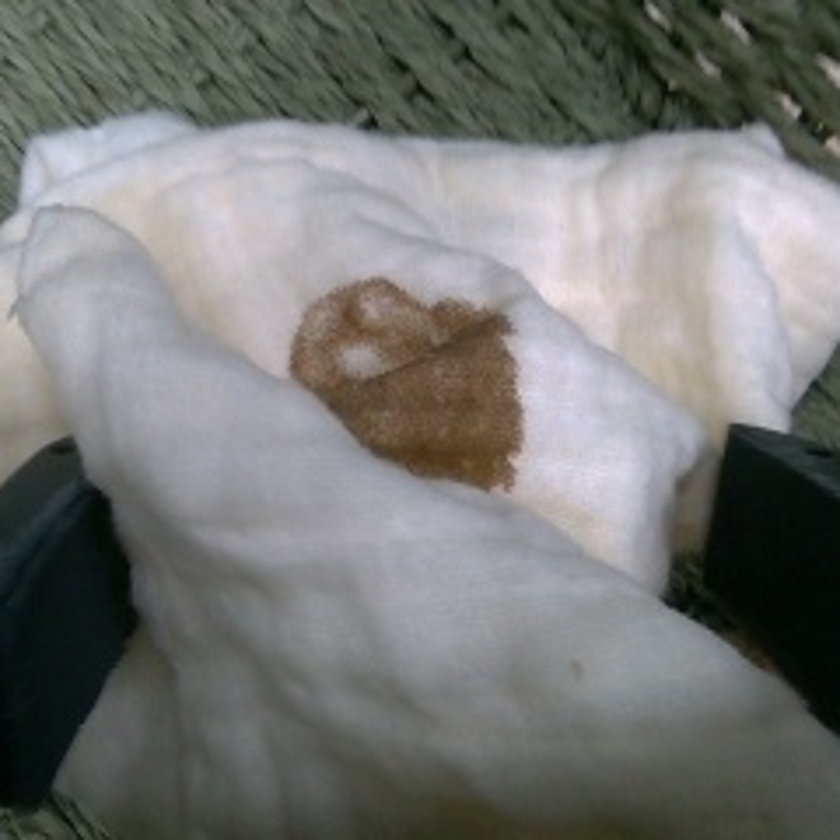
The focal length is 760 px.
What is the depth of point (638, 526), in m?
0.082
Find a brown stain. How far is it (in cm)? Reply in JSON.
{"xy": [404, 362], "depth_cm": 8.4}
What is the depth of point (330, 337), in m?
0.086
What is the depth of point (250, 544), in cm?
7.1
